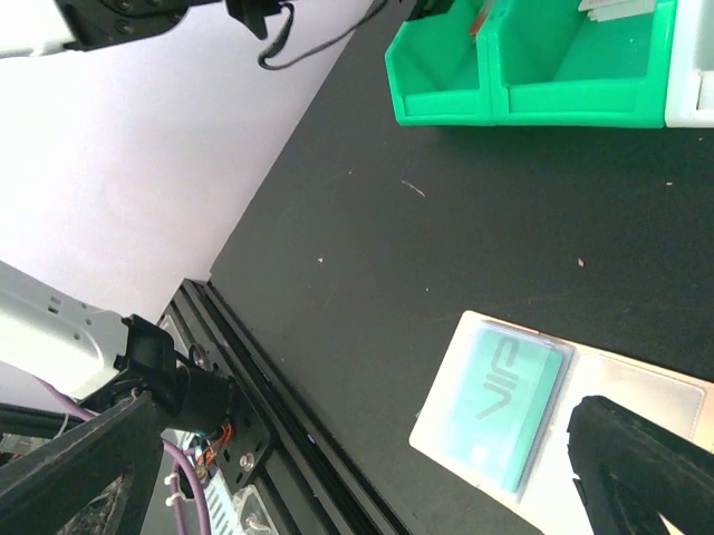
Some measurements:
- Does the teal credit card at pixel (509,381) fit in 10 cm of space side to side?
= yes
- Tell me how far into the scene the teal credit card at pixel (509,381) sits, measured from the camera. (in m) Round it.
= 0.27
